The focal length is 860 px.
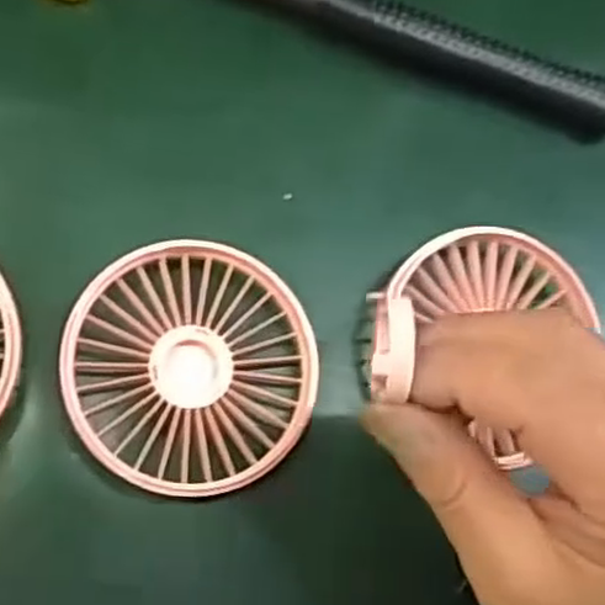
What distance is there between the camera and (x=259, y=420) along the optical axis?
1.007ft

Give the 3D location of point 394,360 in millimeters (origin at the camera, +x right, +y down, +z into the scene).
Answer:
(22, 14, 207)

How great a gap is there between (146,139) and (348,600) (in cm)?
19.0

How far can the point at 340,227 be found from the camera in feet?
1.105

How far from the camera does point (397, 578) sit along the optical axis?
0.303 m

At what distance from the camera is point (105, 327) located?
0.299 metres

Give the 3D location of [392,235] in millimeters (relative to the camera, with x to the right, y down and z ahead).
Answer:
(33, -25, 334)

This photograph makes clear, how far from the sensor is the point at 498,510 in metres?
0.217

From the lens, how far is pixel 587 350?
0.707ft

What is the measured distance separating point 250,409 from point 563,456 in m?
0.131

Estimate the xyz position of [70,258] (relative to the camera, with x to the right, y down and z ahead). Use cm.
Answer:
(-8.7, -1.6, 31.7)

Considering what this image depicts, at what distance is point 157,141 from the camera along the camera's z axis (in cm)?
33.9

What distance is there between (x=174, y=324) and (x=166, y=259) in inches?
0.96

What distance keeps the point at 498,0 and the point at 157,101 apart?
0.499ft

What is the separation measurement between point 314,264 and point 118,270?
7.5 cm

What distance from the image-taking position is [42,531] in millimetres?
295

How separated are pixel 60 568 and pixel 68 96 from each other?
17.9 centimetres

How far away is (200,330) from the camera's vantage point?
0.308 m
